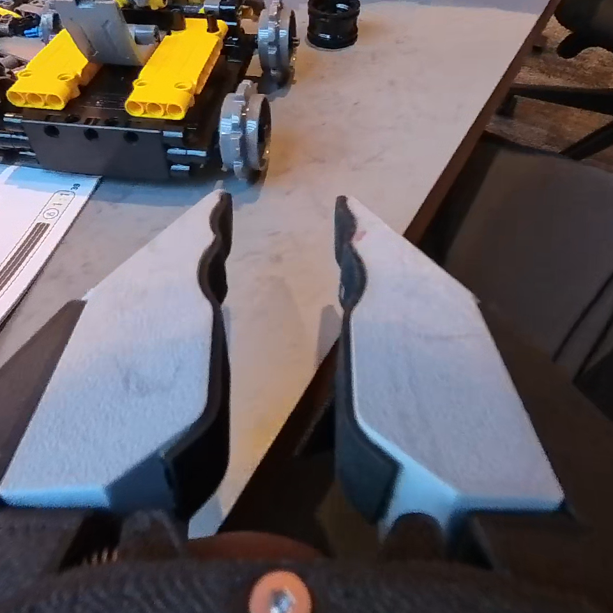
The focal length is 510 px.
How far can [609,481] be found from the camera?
0.229 feet

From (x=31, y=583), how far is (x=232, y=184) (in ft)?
0.579

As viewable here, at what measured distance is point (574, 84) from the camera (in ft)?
4.816

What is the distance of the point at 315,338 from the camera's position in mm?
171

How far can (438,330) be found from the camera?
0.089 meters

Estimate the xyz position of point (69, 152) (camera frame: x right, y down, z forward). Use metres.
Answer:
(-0.096, -0.063, 0.197)

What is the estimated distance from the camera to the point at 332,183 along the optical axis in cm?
21.6

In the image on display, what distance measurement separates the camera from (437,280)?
10.0 centimetres

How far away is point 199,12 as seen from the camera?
0.251m

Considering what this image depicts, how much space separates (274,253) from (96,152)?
8.3cm

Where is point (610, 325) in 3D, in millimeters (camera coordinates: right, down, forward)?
(163, 7, 286)

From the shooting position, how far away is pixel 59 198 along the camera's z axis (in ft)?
0.673

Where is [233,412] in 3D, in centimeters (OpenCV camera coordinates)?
(-2.2, 2.9, 15.5)

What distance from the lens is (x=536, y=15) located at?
0.313m
